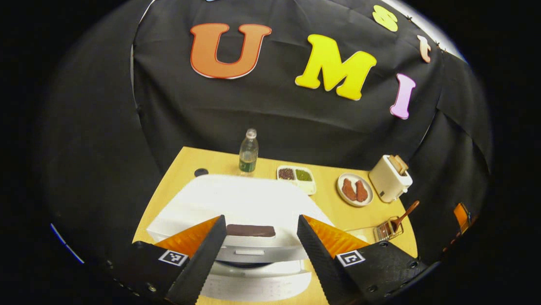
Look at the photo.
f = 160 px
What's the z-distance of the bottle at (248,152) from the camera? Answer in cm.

It's about 44.8 cm away.

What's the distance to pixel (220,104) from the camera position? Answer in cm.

57.6 cm, roughly.

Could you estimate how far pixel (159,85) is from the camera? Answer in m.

Looks like 0.452 m.

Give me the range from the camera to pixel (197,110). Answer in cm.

Close to 57.4 cm.

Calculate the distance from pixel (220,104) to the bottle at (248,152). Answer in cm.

roughly 28.8 cm

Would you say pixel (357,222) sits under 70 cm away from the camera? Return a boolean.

True

